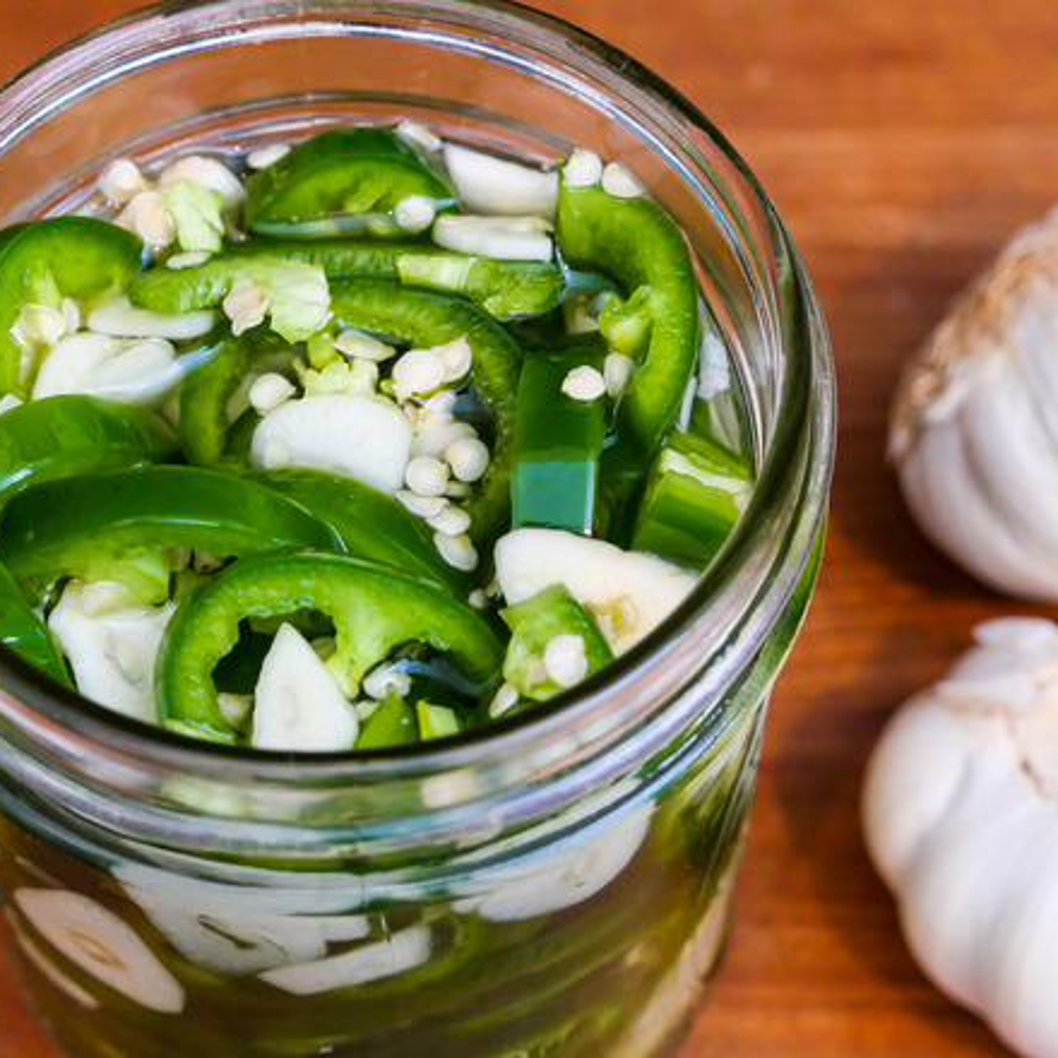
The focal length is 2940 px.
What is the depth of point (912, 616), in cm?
34.7
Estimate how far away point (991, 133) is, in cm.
37.9
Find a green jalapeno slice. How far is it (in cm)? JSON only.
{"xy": [311, 590], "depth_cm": 24.7}
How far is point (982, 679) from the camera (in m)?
0.323
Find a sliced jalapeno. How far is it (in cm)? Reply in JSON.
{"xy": [361, 263], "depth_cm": 27.6}
